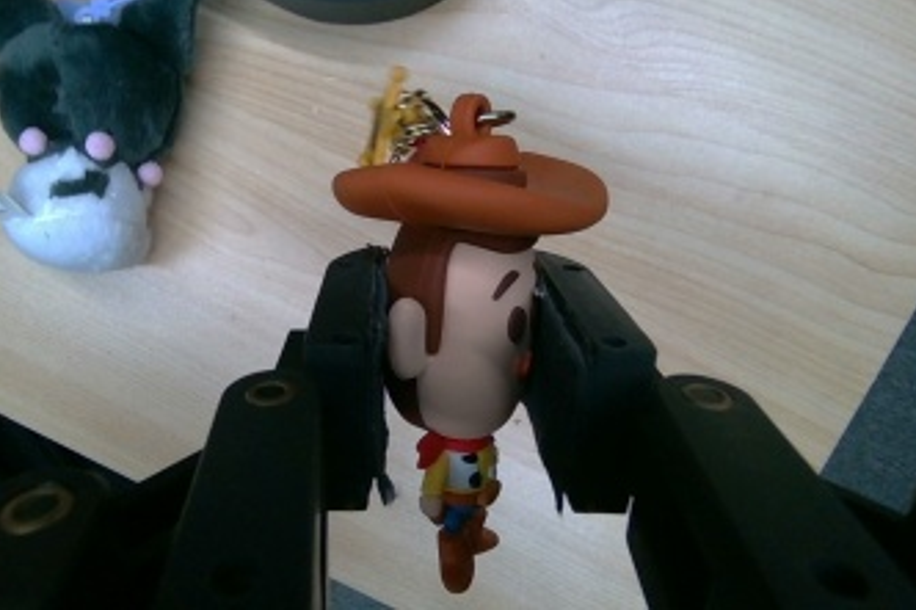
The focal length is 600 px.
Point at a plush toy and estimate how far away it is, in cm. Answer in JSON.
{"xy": [95, 56], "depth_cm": 22.5}
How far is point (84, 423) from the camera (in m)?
0.286
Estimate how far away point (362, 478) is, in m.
0.081
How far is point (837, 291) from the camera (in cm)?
25.8
